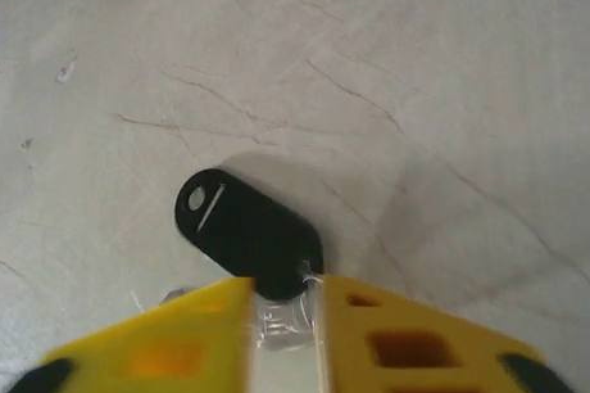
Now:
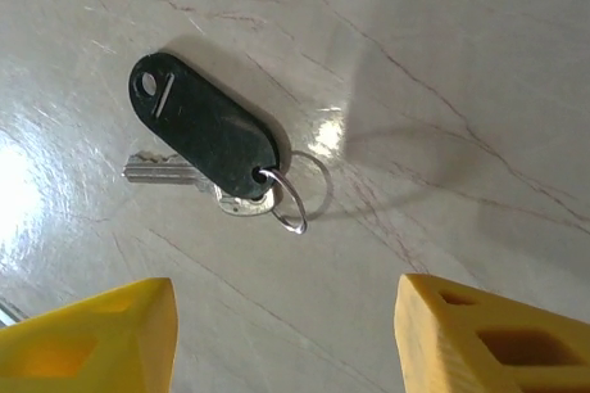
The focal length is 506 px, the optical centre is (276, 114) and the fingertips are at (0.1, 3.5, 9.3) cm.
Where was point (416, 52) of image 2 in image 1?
[484, 170]
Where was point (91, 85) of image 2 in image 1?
[147, 220]
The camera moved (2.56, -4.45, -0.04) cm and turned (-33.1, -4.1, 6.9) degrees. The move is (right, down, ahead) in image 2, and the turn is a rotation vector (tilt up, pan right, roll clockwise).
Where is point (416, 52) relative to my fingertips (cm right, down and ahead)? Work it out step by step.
In image 1: (484, 170)
Lens distortion: small
With the camera's turn undone = (484, 170) rotated by (33.1, 4.1, -6.9) degrees = (546, -179)
Parallax in y = -179 - 52 = -231 px
Pixels from centre = -179 - 114 = -293 px
Depth = (focal length * move down - pixels from centre * move ahead) / parallax = (506 * (-4.45) - (-293) * (-0.04)) / (-231) = (-2251.7 - 11.72) / (-231) = -2263.42 / (-231) = 9.8 cm
Right of the camera = (x - centre x) * depth / focal length = (416 - 276) * 9.8 / 506 = 2.7 cm
Down from the camera = (y - centre y) * depth / focal length = (52 - 114) * 9.8 / 506 = -1.2 cm
From the fingertips = (right, down, depth) - fingertips = (2.7, -1.2, 9.8) - (0.1, 3.5, 9.3) = (2.6, -4.7, 0.5) cm
Between the fingers? no
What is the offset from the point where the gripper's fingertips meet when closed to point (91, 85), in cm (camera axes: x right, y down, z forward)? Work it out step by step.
In image 1: (147, 220)
Lens distortion: small
With the camera's turn undone = (147, 220) rotated by (33.1, 4.1, -6.9) degrees = (177, -68)
Parallax in y = -68 - 85 = -153 px
Pixels from centre = -68 - 114 = -182 px
Depth = (focal length * move down - pixels from centre * move ahead) / parallax = (506 * (-4.45) - (-182) * (-0.04)) / (-153) = (-2251.7 - 7.28) / (-153) = -2258.98 / (-153) = 14.8 cm
Right of the camera = (x - centre x) * depth / focal length = (91 - 276) * 14.8 / 506 = -5.4 cm
Down from the camera = (y - centre y) * depth / focal length = (85 - 114) * 14.8 / 506 = -0.8 cm
From the fingertips = (right, down, depth) - fingertips = (-5.4, -0.8, 14.8) - (0.1, 3.5, 9.3) = (-5.5, -4.3, 5.5) cm
Between the fingers? no
